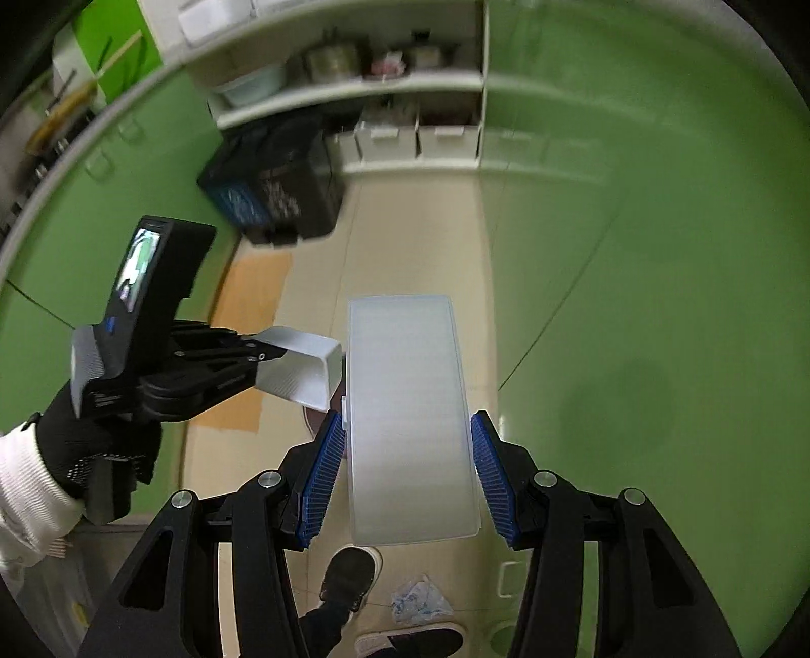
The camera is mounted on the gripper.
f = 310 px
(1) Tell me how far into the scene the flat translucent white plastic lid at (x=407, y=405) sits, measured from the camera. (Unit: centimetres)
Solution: About 11.9 cm.
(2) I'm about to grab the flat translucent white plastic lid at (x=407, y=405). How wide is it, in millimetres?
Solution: 49 mm, roughly.
